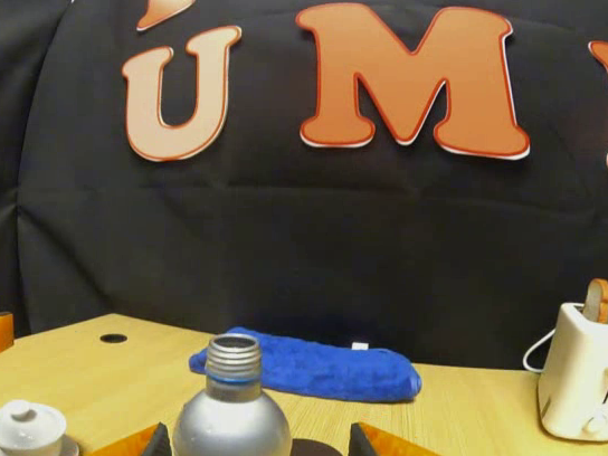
Tell me the distance between the camera and the blue towel at [322, 371]. (in inches) Roughly is fine. Say it as you would aloud. sixteen inches
Given the spot at pixel [249, 249] and the desk at [522, 446], return the one farther from the camera. the spot at pixel [249, 249]
Say which is nearer to the lens: the spot at pixel [317, 173] or the spot at pixel [134, 192]. the spot at pixel [317, 173]
